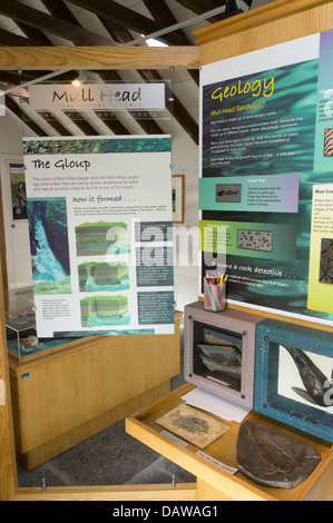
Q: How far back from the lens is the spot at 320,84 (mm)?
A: 1774 mm, roughly.
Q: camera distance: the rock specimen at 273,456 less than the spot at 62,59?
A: Yes
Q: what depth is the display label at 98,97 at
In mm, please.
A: Close to 2155 mm.
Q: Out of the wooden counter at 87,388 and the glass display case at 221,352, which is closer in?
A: Pretty sure it's the glass display case.
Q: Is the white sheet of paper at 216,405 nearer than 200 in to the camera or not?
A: Yes
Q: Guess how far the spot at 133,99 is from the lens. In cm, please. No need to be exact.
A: Somewhere near 217 cm.
